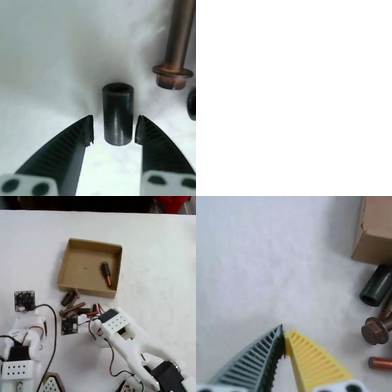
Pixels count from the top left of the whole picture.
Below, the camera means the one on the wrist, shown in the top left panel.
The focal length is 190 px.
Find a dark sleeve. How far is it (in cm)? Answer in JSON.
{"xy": [117, 113], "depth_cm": 11.9}
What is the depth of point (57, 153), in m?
0.095
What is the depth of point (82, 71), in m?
0.124
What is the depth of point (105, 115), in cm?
12.3
